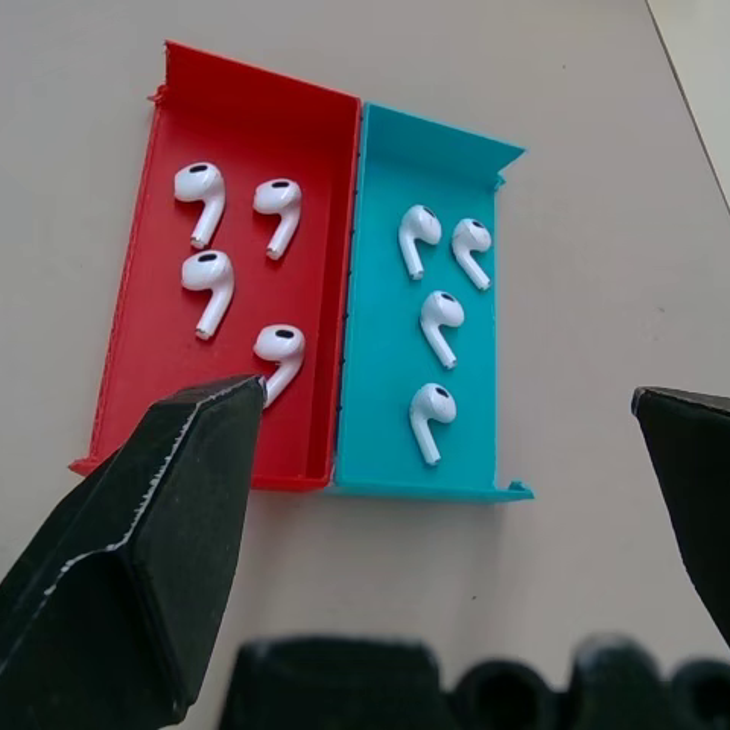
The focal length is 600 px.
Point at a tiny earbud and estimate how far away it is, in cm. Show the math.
Location: (277, 196)
Opposite edges: (277, 178), (277, 259)
Size in pixels = 259 − 178 = 81 px
True size ≈ 3.1 cm
Depth = focal length × true size ÷ size in pixels = 600 × 3.1 ÷ 81 = 23.0 cm
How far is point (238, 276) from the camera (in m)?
0.216
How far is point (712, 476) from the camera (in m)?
0.081
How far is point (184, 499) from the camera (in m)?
0.069
